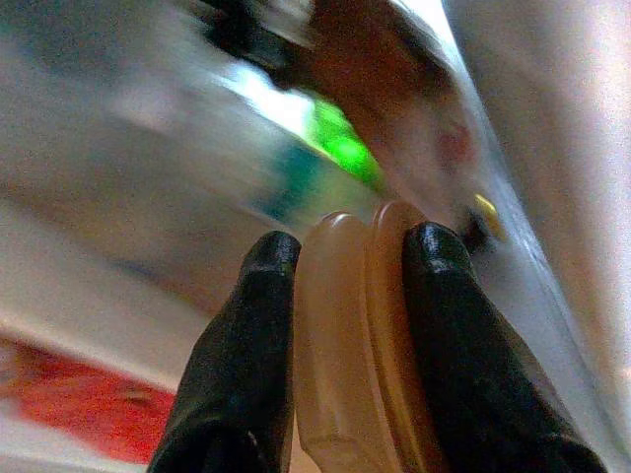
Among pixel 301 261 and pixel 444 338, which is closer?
pixel 444 338

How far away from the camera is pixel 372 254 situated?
79 millimetres

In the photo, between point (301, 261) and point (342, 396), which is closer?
point (342, 396)

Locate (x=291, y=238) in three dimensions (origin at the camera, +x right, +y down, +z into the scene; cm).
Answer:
(-0.7, 0.1, 8.9)

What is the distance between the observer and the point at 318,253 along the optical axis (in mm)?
82

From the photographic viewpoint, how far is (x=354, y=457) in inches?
2.40

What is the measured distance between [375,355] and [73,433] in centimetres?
30.9

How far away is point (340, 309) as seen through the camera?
0.233 feet

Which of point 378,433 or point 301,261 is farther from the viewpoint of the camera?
point 301,261

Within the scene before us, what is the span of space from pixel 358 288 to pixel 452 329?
0.019m

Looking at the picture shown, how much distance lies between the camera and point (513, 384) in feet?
0.178

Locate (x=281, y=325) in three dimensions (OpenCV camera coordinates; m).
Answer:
(-0.006, 0.014, 0.064)

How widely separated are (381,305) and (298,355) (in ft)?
0.054

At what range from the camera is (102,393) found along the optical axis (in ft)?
0.896

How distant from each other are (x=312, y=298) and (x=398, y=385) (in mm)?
21

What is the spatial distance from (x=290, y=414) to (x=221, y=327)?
17 mm

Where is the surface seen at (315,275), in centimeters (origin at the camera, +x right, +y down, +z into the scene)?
(-0.1, 0.8, 7.7)

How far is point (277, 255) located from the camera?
82 millimetres

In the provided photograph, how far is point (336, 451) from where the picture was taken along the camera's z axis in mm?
61

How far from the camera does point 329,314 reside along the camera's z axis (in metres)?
0.070
